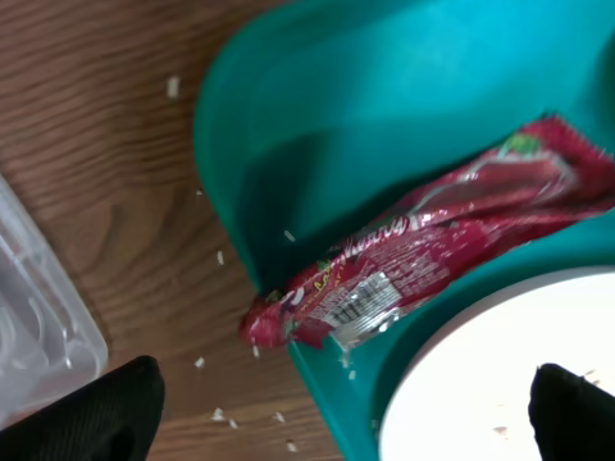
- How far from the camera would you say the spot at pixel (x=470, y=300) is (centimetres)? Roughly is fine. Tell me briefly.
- 18 centimetres.
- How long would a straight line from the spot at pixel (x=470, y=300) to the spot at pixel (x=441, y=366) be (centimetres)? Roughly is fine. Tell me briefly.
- 3 centimetres
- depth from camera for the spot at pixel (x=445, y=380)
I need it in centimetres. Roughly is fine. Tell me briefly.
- That's 19 centimetres.
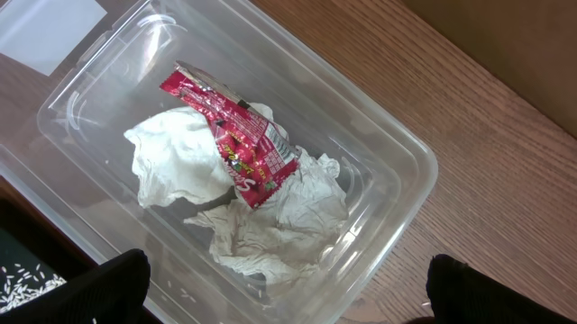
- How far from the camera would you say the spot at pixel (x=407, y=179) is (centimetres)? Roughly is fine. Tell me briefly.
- 28 centimetres.
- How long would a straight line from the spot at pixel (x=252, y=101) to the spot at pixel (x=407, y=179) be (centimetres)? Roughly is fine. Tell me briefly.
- 17 centimetres
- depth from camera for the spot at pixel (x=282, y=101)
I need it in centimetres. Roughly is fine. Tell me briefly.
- That's 29 centimetres.
